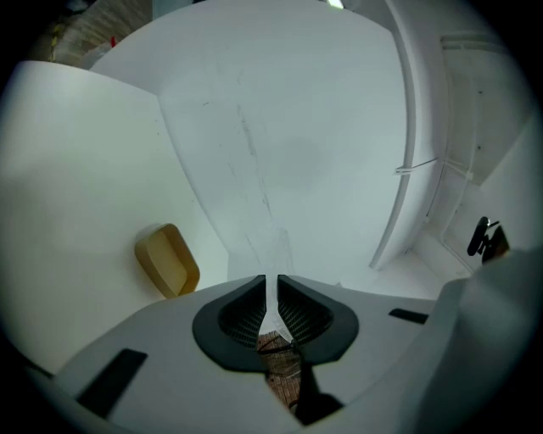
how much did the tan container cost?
i can't tell what it cost from a photo.
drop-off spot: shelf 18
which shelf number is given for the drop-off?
shelf 18
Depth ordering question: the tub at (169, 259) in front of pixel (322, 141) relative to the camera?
yes
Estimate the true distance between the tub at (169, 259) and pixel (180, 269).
About 40 millimetres.
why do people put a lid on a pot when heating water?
it keeps the heat in so the water boils faster.
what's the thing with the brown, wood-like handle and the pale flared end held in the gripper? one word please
brush
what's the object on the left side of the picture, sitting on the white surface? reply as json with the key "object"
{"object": "tan tray"}
